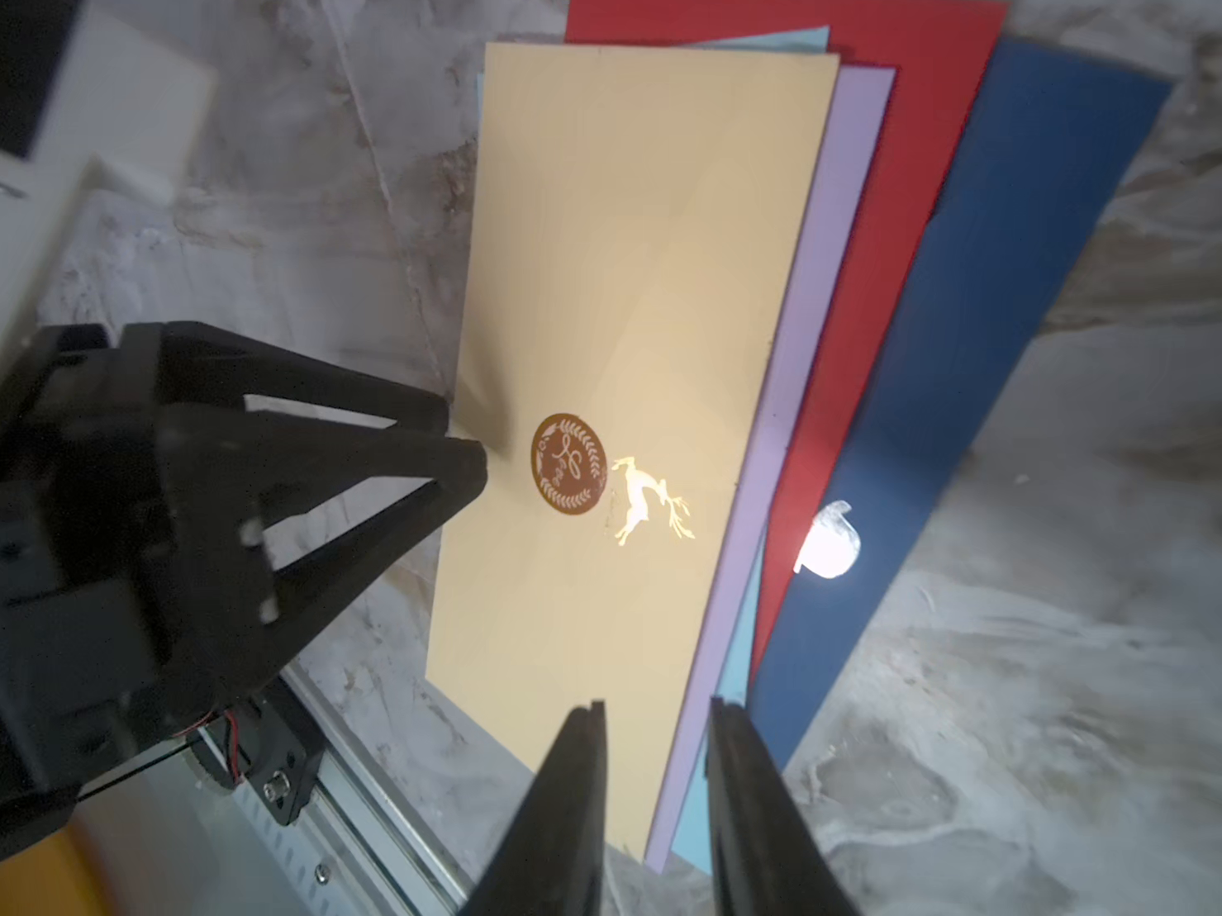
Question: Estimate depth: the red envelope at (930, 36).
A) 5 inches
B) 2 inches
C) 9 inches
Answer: A)

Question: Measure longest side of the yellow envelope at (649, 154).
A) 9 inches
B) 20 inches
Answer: A)

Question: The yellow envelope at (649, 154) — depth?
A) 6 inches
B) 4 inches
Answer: A)

